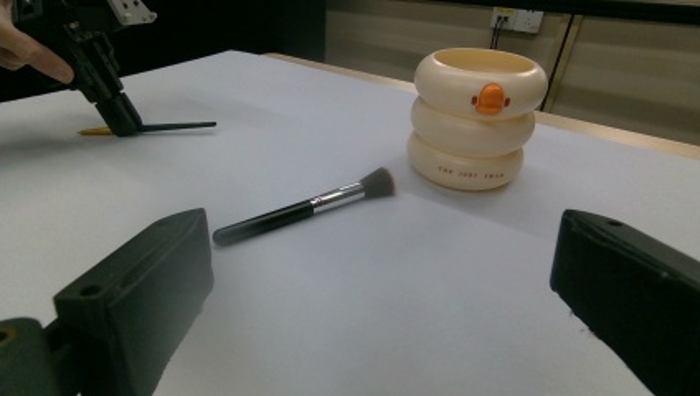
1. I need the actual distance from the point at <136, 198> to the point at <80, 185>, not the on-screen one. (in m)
0.062 m
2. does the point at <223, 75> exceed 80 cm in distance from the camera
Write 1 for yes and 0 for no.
0
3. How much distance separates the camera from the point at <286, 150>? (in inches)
I'd estimate 14.4 in.
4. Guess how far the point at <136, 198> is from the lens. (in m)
Its depth is about 0.294 m.
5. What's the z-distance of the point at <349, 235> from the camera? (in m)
It's 0.261 m away.
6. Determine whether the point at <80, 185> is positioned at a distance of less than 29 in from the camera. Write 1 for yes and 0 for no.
1
